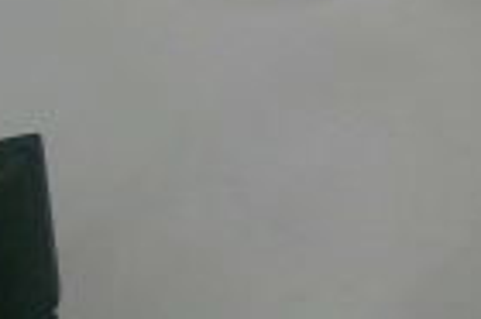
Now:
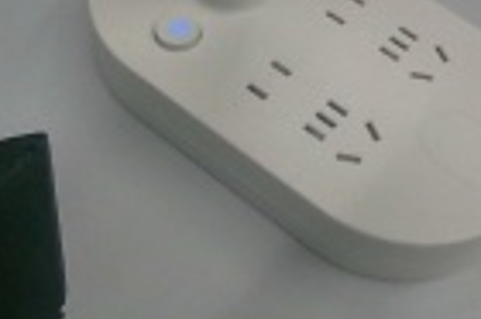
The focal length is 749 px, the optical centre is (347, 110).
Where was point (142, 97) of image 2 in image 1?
out of view
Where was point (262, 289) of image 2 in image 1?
out of view
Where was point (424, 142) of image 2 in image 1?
out of view
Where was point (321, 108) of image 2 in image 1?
out of view
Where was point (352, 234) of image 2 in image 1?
out of view
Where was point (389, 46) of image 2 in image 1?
out of view
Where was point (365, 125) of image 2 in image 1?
out of view
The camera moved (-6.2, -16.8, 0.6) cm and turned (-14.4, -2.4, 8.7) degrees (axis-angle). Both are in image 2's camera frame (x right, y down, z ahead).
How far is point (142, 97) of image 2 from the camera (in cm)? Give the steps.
Same point in image 1: out of view, so can't triangulate
Estimated depth ≈ 25.8 cm
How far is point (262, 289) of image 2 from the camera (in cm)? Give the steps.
Same point in image 1: out of view, so can't triangulate
Estimated depth ≈ 24.4 cm
